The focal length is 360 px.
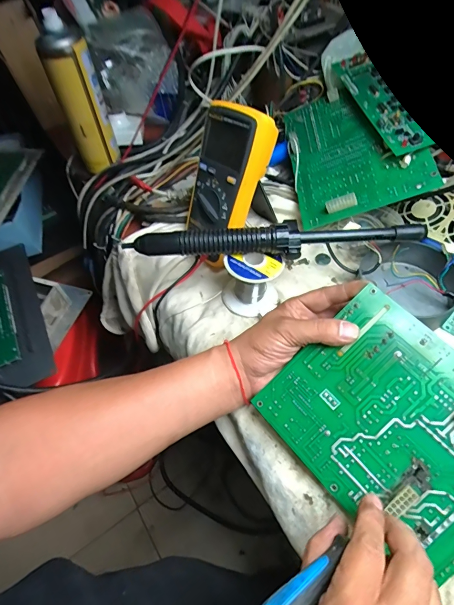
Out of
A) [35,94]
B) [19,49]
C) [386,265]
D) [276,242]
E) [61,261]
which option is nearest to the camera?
[276,242]

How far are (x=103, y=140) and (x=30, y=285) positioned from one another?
0.963 ft

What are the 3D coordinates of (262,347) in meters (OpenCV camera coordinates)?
(0.032, 0.041, 0.329)

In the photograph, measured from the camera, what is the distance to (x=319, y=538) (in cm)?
25.4

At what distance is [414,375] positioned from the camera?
30.2cm

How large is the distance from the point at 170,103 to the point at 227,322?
0.467 m

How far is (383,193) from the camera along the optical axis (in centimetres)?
42.2

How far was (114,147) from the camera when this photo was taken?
23.69 inches

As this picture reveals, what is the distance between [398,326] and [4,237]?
0.694 metres

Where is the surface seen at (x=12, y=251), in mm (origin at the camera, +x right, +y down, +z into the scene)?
(-406, -96, 678)

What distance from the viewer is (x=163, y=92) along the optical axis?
0.621 meters

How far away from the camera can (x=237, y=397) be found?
0.346 metres

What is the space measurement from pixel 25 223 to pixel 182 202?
38.5 centimetres

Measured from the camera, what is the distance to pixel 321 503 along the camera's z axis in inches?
12.27

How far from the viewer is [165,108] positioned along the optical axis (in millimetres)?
649

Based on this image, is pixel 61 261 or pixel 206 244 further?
pixel 61 261

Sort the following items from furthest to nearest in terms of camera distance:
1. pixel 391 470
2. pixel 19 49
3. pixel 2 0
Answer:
pixel 19 49 → pixel 2 0 → pixel 391 470

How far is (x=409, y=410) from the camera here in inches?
11.68

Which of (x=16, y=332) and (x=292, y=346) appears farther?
(x=16, y=332)

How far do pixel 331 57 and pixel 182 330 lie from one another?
468mm

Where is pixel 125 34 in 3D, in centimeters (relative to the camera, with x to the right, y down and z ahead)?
(-16.4, -43.4, 57.6)

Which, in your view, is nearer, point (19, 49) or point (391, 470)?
point (391, 470)

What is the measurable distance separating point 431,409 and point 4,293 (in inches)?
25.70
